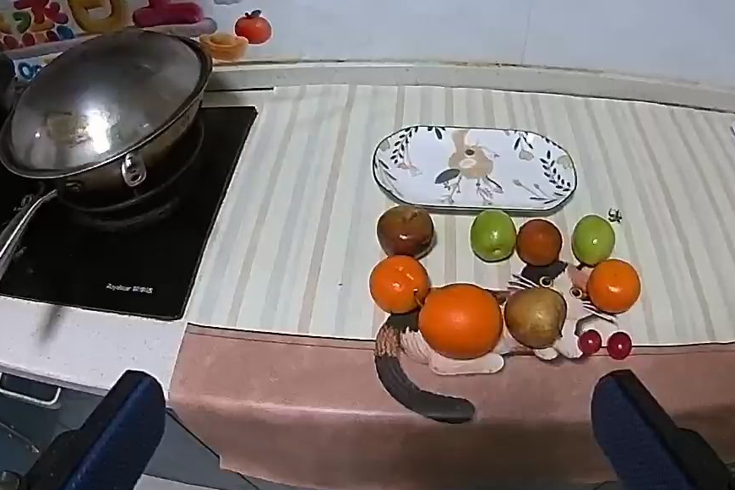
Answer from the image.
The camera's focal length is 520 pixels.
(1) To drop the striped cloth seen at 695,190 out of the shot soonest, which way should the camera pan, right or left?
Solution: left
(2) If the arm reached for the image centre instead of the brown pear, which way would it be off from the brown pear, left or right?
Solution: left
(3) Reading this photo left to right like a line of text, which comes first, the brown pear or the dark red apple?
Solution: the dark red apple
